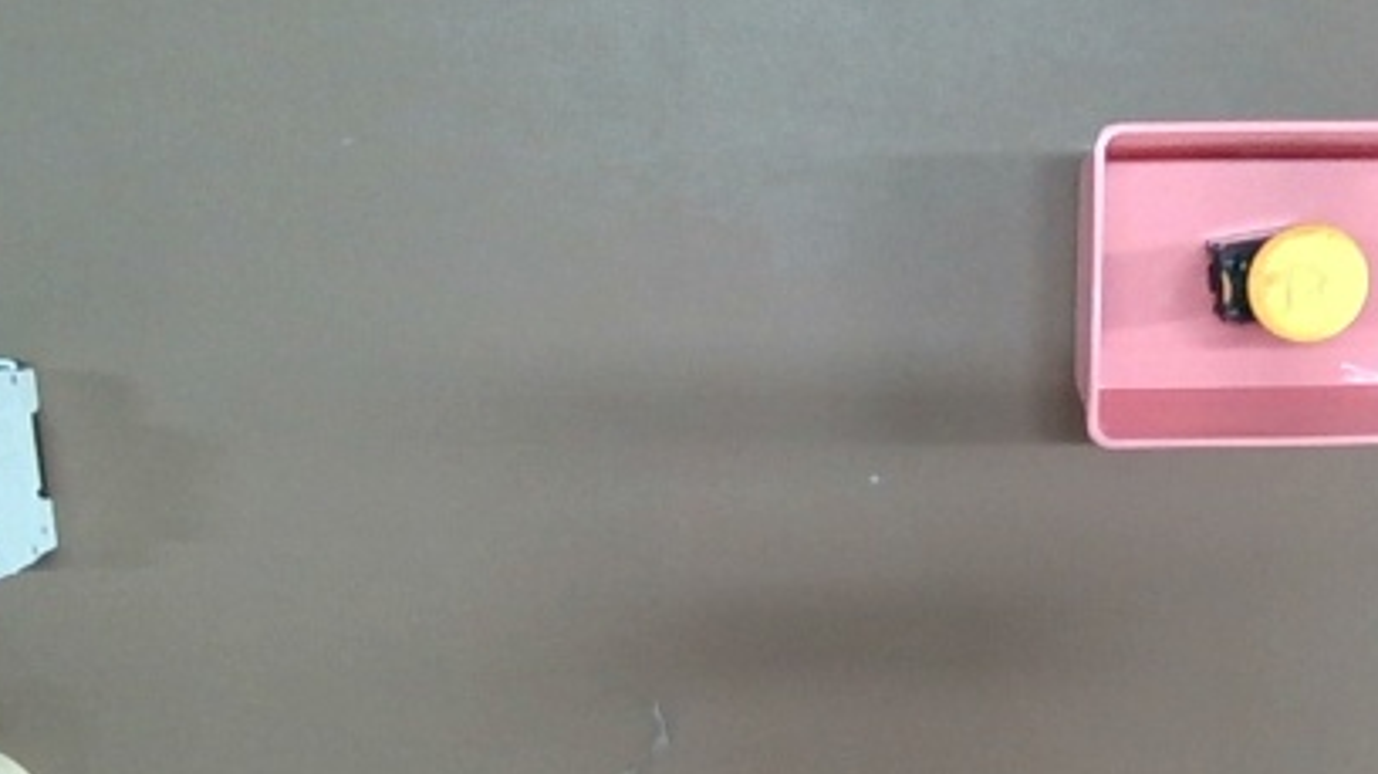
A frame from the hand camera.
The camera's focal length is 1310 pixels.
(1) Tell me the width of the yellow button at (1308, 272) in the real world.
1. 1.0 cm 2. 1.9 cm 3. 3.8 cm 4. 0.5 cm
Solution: 3
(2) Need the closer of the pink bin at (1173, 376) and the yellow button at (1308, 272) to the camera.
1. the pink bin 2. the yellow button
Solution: 2
